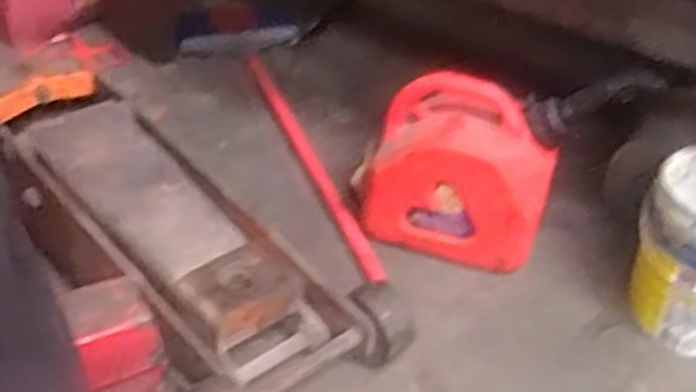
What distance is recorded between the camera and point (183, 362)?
1030 mm

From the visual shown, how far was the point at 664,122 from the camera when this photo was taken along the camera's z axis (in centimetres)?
129.9

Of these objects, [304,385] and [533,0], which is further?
[533,0]

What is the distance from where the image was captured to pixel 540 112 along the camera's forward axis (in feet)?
3.880

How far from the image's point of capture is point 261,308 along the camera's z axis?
41.26 inches

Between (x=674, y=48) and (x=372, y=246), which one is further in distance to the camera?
(x=372, y=246)

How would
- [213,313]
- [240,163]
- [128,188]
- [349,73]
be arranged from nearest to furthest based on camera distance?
[213,313], [128,188], [240,163], [349,73]

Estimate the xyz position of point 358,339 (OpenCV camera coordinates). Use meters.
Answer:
(0.013, 0.162, 1.081)

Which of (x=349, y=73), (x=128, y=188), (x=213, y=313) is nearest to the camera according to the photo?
(x=213, y=313)

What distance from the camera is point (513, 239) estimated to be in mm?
1223

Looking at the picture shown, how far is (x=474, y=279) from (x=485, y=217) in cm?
8.8

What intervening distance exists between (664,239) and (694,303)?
84 mm

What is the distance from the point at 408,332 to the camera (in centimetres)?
112.2

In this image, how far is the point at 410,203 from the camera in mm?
1241

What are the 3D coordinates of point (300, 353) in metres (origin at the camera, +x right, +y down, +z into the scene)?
(-0.054, 0.182, 1.111)

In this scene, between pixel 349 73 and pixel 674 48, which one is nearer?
pixel 674 48

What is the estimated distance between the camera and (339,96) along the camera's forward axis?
5.339 ft

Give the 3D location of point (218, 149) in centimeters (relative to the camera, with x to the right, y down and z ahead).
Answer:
(-19.3, -7.1, 142.9)

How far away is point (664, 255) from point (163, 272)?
59.3 centimetres

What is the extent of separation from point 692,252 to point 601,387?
19.8 cm

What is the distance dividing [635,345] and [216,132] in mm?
692

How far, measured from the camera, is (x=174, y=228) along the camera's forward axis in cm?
114.9

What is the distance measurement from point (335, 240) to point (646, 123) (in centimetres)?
46.9
